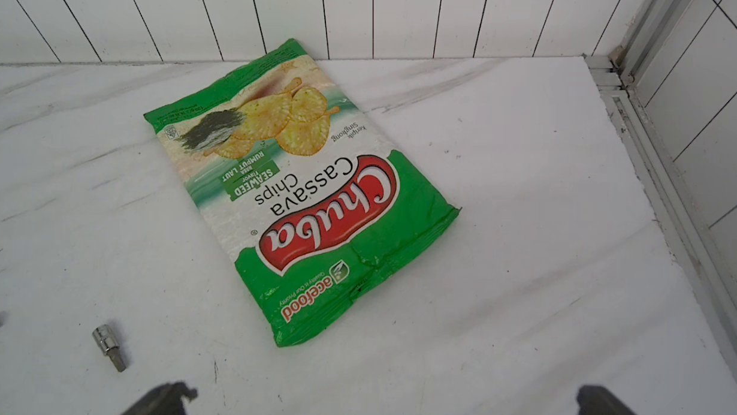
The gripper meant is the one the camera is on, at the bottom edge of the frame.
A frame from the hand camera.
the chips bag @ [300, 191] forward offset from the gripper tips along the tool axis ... 261 mm.
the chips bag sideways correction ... 78 mm left.
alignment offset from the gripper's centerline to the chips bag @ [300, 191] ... 78 mm left; 88 mm down.
